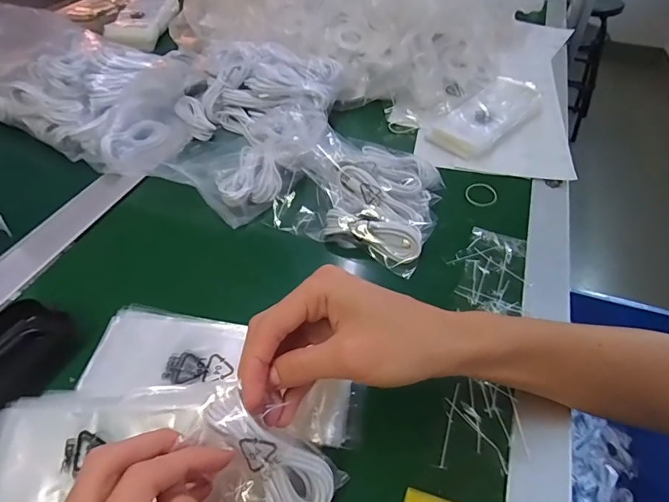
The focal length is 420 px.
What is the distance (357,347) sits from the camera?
227 millimetres

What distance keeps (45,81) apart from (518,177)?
0.545m

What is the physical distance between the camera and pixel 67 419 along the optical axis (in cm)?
28.0

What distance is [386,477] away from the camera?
264 mm

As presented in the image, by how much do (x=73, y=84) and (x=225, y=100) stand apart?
16.5cm

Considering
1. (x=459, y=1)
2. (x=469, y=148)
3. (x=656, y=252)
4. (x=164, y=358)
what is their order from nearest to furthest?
(x=164, y=358), (x=469, y=148), (x=459, y=1), (x=656, y=252)

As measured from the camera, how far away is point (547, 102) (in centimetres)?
56.1

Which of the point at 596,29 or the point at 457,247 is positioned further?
the point at 596,29

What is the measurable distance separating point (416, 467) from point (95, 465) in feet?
0.588

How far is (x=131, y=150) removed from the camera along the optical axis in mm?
472

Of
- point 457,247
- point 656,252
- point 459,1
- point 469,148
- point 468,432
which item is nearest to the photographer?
point 468,432

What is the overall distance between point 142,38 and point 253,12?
20.9 cm

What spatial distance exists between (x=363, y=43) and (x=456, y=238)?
0.327 metres

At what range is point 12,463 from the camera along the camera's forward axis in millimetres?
267

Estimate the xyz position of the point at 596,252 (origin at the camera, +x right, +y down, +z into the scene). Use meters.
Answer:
(0.896, 0.006, 1.367)

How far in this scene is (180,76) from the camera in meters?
0.580

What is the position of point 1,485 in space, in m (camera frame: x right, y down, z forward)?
(-0.192, 0.136, 0.261)

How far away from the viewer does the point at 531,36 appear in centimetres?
72.3

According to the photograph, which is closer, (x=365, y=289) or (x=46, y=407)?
(x=365, y=289)

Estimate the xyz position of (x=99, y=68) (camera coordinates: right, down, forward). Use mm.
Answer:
(-274, -216, 521)

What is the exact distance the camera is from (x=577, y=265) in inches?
56.26

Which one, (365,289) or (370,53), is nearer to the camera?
(365,289)

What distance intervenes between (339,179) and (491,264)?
166 millimetres
